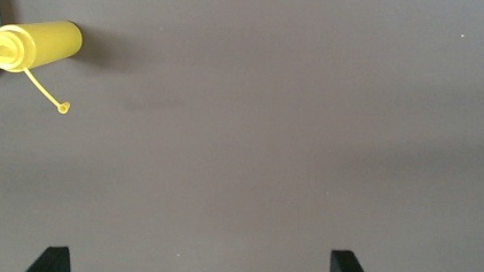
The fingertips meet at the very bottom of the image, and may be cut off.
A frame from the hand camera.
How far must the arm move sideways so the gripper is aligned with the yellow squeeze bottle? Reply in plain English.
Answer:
Compared with the fingertips, the yellow squeeze bottle sits off to the side by 19.4 cm to the left.
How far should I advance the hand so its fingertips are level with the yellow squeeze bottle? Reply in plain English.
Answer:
The approach-axis offset between the TCP and the yellow squeeze bottle is 27.7 cm.
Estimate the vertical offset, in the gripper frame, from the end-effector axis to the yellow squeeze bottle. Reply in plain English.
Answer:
According to the wrist camera, the yellow squeeze bottle sits relative to the claw's center line at 7.8 cm up.
